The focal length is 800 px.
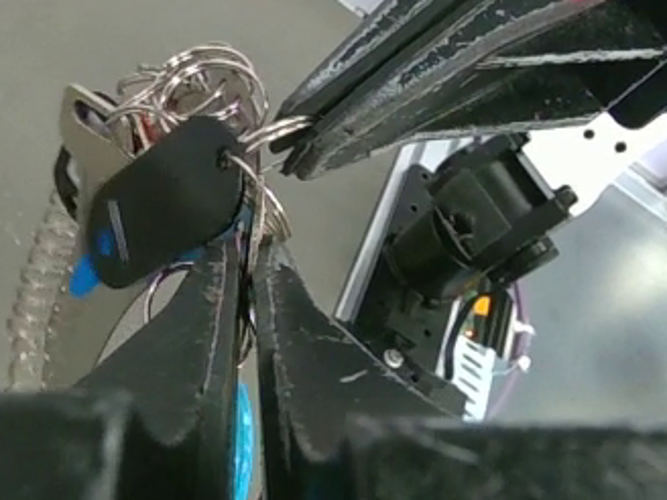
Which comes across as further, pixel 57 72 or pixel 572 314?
pixel 572 314

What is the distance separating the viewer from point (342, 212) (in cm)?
62.2

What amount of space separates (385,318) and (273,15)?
294 mm

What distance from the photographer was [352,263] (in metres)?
0.60

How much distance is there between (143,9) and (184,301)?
0.56 m

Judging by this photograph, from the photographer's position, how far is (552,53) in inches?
5.86

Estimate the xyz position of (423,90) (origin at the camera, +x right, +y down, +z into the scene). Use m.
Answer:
(0.016, -0.028, 0.142)

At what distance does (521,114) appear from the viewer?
0.571ft

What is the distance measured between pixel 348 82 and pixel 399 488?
4.45 inches

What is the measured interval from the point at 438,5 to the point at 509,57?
1.9cm

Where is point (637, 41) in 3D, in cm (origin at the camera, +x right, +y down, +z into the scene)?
(5.9, -4.1, 15.9)

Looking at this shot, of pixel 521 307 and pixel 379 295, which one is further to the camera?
pixel 521 307

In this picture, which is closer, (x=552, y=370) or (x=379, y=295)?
(x=379, y=295)

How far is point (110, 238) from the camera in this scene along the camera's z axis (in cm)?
16.3

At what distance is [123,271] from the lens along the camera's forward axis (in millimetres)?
164

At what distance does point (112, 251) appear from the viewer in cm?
16.4

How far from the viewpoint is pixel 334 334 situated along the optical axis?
0.10 meters

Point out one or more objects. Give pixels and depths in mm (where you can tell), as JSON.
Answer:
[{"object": "black plastic fob", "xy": [161, 202], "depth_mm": 152}, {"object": "tiny metal keys", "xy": [90, 127]}]
